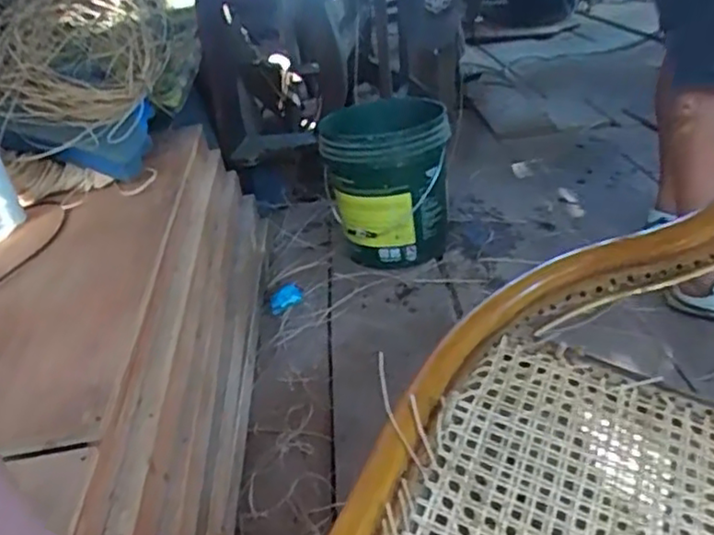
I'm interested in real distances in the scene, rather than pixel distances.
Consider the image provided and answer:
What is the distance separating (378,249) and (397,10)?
43.06 inches

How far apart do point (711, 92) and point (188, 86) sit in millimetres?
1141

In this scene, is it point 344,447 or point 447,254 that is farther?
point 447,254

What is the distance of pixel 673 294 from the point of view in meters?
1.208

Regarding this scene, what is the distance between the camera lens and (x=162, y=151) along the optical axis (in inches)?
62.22

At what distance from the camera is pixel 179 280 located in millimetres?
1083

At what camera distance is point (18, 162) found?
53.56 inches

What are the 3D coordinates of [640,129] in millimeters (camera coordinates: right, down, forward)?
(858, -419, 2003)

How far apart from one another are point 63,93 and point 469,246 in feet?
3.100

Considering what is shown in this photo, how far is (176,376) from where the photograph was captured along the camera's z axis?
90.8cm

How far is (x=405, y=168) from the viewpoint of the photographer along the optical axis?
1.453m

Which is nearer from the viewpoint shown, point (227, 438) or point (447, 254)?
point (227, 438)

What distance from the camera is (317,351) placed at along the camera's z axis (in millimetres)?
1344

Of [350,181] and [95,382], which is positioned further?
[350,181]

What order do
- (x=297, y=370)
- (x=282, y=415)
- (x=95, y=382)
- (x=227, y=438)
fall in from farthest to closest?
(x=297, y=370), (x=282, y=415), (x=227, y=438), (x=95, y=382)

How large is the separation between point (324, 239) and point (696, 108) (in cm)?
98.1

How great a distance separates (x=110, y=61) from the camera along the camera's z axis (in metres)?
1.468

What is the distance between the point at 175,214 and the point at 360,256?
19.83 inches

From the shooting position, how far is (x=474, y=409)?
19.36 inches

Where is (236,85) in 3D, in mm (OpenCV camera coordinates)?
(-354, -538, 1980)

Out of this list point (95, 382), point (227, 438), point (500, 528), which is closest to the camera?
point (500, 528)

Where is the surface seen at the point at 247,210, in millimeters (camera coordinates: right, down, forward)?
(-270, -140, 1665)

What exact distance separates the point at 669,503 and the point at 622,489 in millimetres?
31
